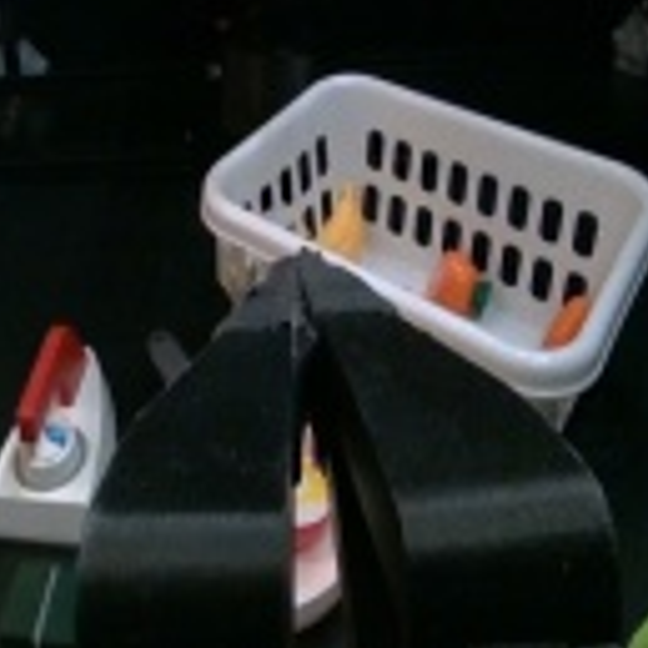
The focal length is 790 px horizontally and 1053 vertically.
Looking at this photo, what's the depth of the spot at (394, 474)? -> From the viewpoint of this photo, the spot at (394, 474) is 8.4 cm away.
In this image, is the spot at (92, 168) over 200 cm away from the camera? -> no
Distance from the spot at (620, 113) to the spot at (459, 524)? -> The distance from the spot at (459, 524) to the spot at (620, 113) is 91.0 cm.
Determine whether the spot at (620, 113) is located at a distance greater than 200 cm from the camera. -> no
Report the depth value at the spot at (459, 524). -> The spot at (459, 524) is at a depth of 7.7 cm.
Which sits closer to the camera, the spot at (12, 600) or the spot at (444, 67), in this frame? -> From the camera's viewpoint, the closer of the spot at (12, 600) and the spot at (444, 67) is the spot at (12, 600).
